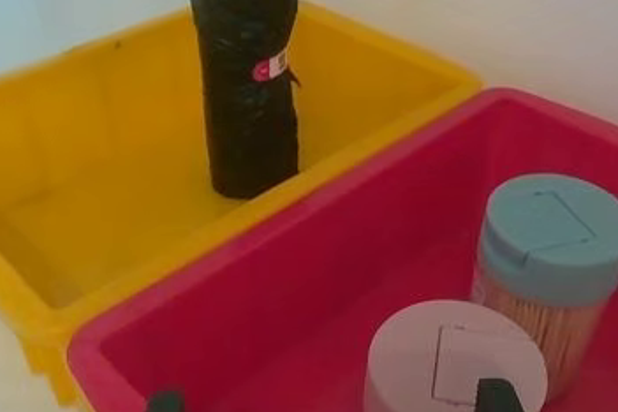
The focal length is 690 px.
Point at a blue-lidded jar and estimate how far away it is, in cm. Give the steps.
Position in the image: (553, 224)
Edges: (479, 247), (603, 306)
Size in pixels = √((603 - 479)² + (306 - 247)²) = 137 px
True size ≈ 4.4 cm
Depth = focal length × true size / size in pixels = 690 × 4.4 / 137 = 22.2 cm
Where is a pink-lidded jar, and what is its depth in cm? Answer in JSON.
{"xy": [456, 375], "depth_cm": 18.4}
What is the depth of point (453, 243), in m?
0.335
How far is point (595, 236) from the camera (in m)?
0.218
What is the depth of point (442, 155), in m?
0.305
